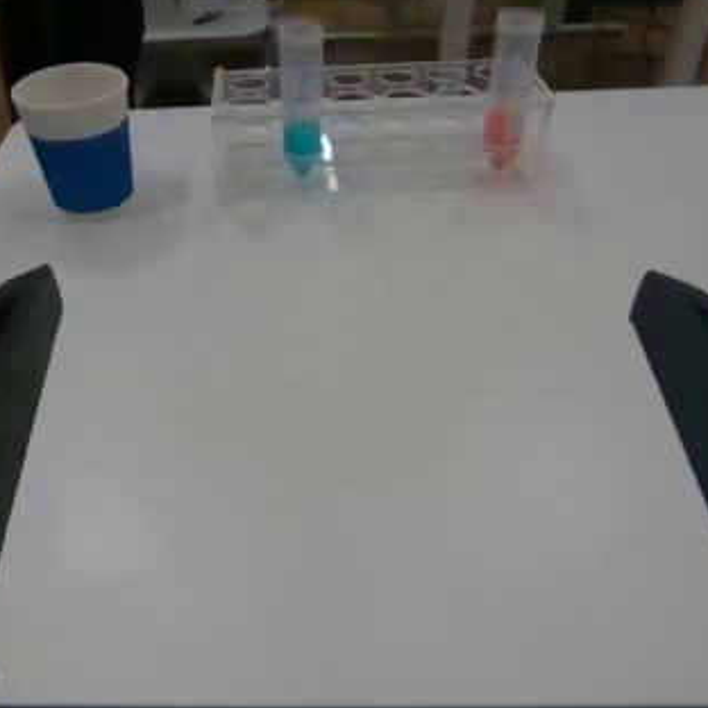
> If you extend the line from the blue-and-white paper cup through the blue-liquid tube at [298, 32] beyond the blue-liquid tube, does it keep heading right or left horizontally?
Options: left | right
right
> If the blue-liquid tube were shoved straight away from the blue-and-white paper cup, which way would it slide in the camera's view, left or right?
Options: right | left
right
